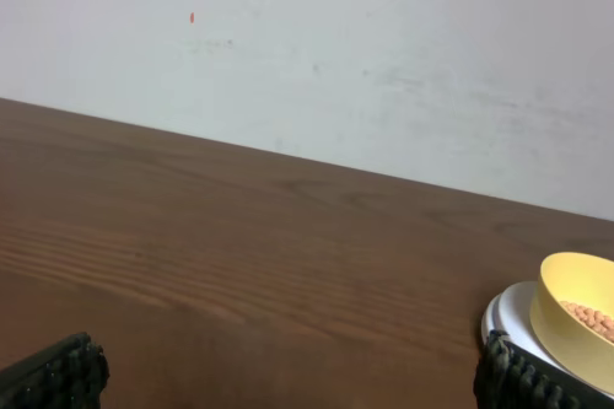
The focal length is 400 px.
1. How far forward along the tool axis does the white scale at (506, 317) sit relative to the gripper's fingertips?
179 millimeters
2. hmm, the white scale at (506, 317)... left of my hand or right?
right
3. What lateral offset separates the yellow bowl at (585, 280) from the gripper's fingertips?
right: 244 millimeters
4. Along the tool's pointing axis, how far past the tip is the yellow bowl at (585, 280)?
207 millimeters
